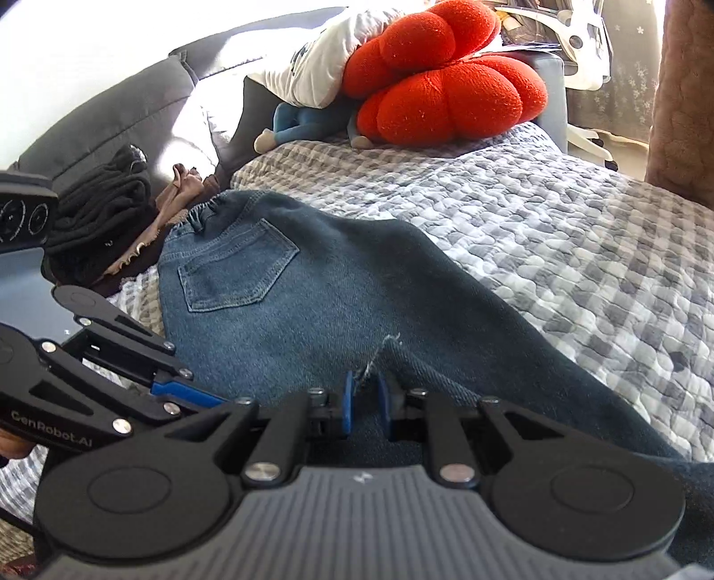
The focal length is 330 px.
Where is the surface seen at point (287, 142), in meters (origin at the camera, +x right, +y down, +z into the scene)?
(-0.157, -0.331, 0.647)

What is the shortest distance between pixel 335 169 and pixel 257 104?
0.396m

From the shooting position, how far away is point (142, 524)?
0.035 m

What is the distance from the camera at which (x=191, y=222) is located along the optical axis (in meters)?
0.374

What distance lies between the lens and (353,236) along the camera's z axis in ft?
0.908

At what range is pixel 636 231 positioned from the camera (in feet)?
0.718

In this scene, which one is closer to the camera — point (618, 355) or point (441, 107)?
point (618, 355)

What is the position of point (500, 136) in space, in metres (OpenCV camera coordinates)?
(0.232, -0.264, 0.464)

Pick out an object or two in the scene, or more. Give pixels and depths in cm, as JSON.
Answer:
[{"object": "elasticated waistband", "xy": [210, 212], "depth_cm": 37.3}, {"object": "grey-and-white checked quilted bedspread", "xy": [558, 232], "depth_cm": 24.8}, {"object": "stitched back pocket", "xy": [237, 272], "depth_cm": 28.6}, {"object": "red lobed plush cushion", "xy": [446, 85], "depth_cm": 41.4}, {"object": "white garment", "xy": [321, 58], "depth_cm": 50.2}]

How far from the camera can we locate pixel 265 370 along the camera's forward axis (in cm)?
20.3

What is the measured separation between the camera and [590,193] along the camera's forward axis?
0.909 ft

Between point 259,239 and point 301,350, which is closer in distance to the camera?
point 301,350

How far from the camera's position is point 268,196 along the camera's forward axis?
1.169ft

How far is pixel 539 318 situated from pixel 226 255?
0.288m

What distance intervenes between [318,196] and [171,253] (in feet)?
0.715

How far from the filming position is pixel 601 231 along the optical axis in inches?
9.15

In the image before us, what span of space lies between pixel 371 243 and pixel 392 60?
1.328 feet

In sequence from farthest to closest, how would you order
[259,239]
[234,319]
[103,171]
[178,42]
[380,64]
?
[178,42] → [380,64] → [103,171] → [259,239] → [234,319]
